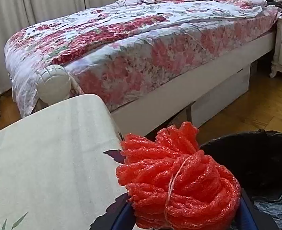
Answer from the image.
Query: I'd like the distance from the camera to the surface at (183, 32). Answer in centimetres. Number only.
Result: 74.2
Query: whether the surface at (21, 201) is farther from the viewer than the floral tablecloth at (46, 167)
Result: no
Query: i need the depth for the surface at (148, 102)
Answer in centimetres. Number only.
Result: 76.3
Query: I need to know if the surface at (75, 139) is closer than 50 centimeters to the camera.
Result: yes
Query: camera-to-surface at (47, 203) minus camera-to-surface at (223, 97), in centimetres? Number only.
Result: -103.4
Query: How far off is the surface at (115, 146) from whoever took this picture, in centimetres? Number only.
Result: 21.3
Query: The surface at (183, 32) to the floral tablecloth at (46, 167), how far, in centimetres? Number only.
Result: 69.8
